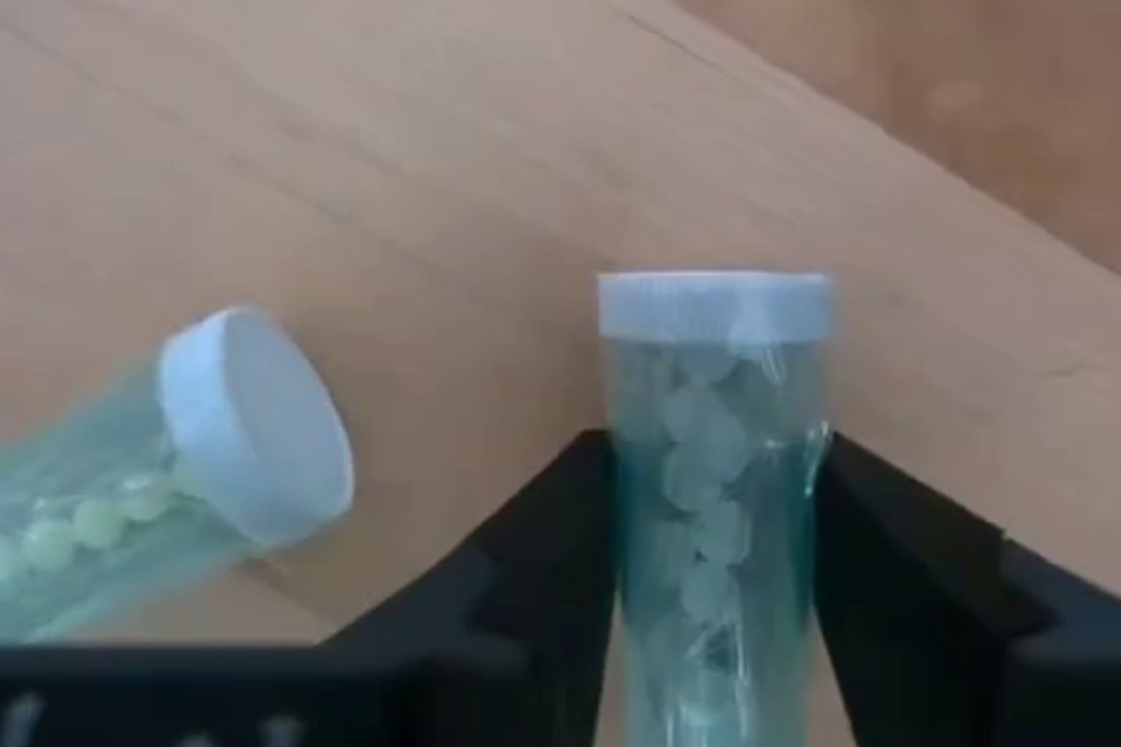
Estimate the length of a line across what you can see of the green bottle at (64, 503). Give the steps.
Real size ≈ 2.2 cm
Endpoints: (28, 438), (120, 605)
Size in the image = √((120 - 28)² + (605 - 438)²) = 191 px
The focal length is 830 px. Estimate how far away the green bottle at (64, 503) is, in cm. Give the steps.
Depth = focal length · real size / size in the image = 830 · 2.2 / 191 = 9.6 cm
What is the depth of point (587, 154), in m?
0.103
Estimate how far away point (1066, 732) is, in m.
0.053
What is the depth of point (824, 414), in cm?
10.3
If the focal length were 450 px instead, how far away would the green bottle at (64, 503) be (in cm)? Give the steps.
Depth = focal length · real size / size in the image = 450 · 2.2 / 191 = 5.2 cm
